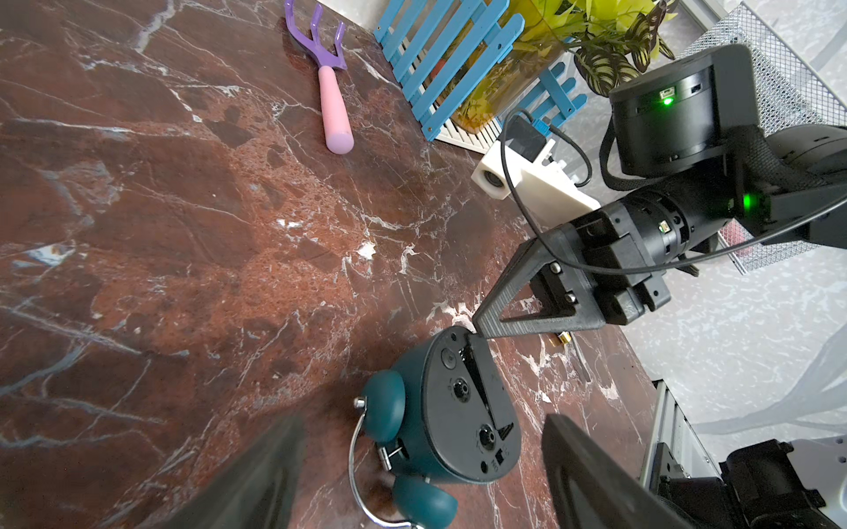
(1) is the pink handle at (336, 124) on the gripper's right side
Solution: No.
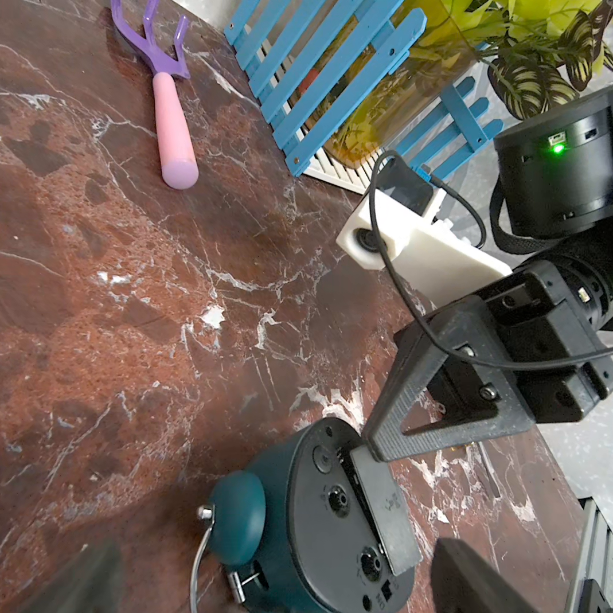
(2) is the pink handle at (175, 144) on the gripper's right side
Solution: No.
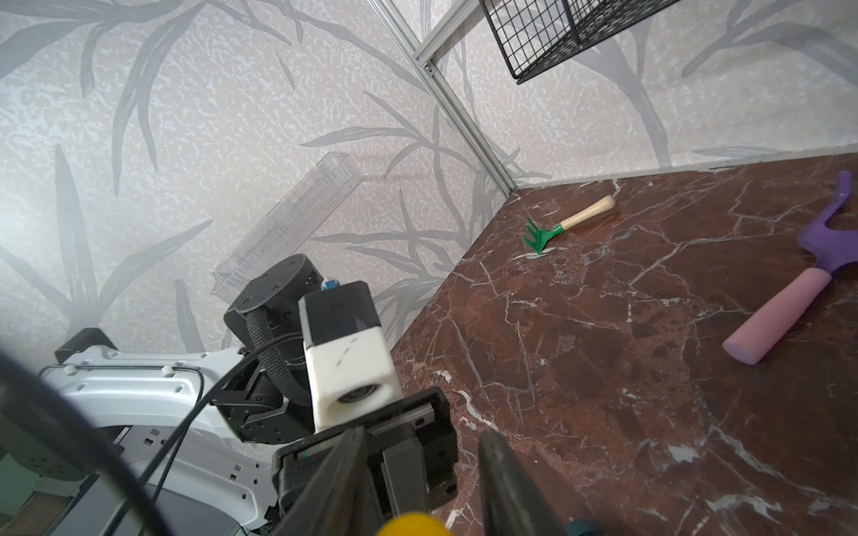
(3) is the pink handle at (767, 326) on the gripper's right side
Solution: Yes.
